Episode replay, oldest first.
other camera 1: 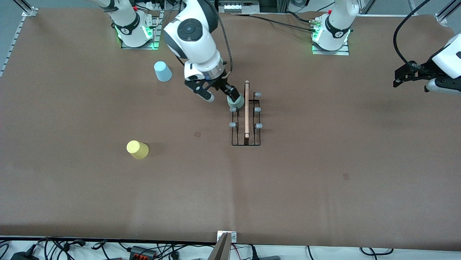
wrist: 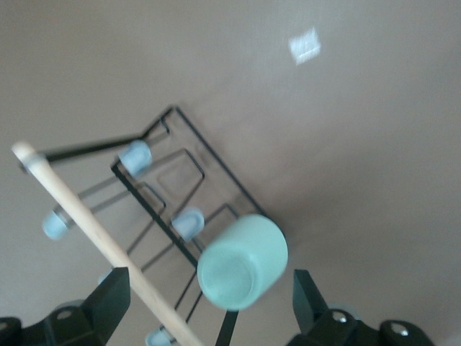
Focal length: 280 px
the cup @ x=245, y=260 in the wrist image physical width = 6.5 centimetres
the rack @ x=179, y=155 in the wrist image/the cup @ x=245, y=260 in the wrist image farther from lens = the rack
